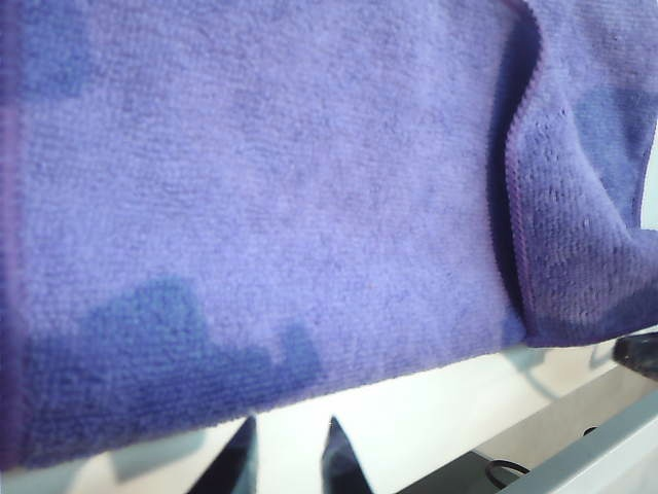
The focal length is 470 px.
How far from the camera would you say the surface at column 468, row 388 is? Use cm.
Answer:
Roughly 22.0 cm.
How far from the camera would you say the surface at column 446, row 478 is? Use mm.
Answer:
About 224 mm from the camera.
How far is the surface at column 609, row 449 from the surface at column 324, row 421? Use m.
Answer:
Roughly 0.258 m in a straight line.
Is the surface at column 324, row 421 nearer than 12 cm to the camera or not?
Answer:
No.
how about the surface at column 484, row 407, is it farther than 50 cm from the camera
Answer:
No.
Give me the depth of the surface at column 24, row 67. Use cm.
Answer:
I'd say 8.9 cm.
